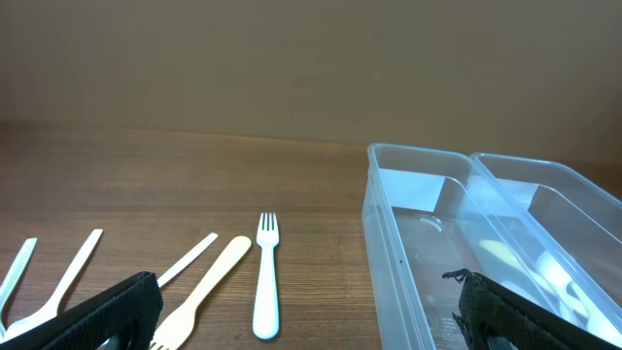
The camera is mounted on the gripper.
1. distance left right from fingers to the white fork at [266, 297]?
Left by 4.2 centimetres
2. distance camera the white fork at [266, 297]
Approximately 29.2 centimetres
3. Teleop question: on the wrist feed, do I drive up or down to aim at the white fork at [266, 297]?
Down
